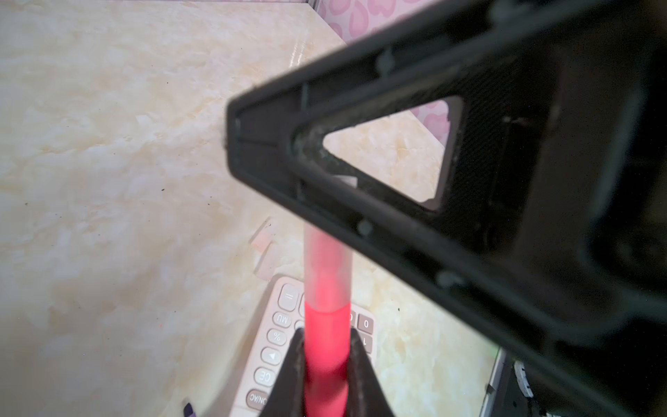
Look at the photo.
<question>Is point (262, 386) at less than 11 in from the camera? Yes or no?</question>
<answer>yes</answer>
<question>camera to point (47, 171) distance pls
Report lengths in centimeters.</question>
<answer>It's about 21.6 cm away.</answer>
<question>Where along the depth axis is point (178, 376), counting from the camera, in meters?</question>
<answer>About 0.185 m.</answer>
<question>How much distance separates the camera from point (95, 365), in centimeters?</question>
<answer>Somewhere near 17.2 cm.</answer>
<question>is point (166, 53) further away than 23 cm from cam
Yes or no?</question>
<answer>yes</answer>
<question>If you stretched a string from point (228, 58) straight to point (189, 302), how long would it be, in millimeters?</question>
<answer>It comes to 350 mm.</answer>
